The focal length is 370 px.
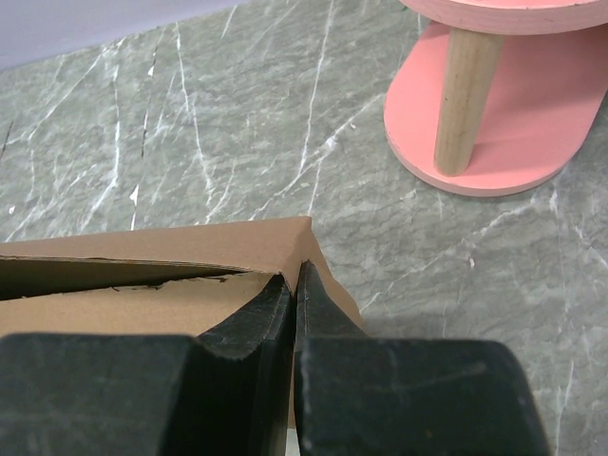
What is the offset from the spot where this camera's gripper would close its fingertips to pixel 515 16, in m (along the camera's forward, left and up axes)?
(0.025, -0.102, 0.117)

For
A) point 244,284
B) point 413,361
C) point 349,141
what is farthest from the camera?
point 349,141

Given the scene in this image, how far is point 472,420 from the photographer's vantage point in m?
0.030

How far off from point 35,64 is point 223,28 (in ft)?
1.052

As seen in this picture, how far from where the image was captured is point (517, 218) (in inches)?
12.85

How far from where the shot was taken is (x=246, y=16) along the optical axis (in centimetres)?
51.4

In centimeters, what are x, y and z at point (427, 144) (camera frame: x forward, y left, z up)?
(34.0, -10.7, 7.4)

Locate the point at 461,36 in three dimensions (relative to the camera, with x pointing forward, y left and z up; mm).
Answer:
(201, -82, 103)

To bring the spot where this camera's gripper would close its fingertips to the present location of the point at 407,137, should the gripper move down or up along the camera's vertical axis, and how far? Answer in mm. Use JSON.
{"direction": "up", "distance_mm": 101}

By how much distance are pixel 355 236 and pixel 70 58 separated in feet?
1.755

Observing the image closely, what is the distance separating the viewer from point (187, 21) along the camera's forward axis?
0.539 metres

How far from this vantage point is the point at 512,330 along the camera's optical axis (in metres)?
0.293

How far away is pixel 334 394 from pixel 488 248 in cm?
32.8

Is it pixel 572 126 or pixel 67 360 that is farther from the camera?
pixel 572 126

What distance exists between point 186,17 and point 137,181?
27.5 centimetres

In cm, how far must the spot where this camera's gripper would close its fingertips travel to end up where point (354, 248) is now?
20.5

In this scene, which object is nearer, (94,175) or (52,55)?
(94,175)

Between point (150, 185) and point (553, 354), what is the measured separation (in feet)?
1.396

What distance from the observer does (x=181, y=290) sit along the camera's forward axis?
0.155 meters

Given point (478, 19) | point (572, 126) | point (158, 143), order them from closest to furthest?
point (478, 19) < point (572, 126) < point (158, 143)

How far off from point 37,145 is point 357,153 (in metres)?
0.440

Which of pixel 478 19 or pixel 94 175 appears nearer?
pixel 478 19

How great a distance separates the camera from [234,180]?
40.9 centimetres

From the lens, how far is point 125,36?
0.559 m

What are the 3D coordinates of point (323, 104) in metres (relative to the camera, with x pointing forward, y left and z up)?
(0.423, -0.014, 0.137)

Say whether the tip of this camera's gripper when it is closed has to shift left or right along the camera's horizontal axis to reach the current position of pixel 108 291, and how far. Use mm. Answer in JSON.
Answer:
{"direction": "left", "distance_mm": 84}

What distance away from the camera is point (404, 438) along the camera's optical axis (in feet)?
0.094
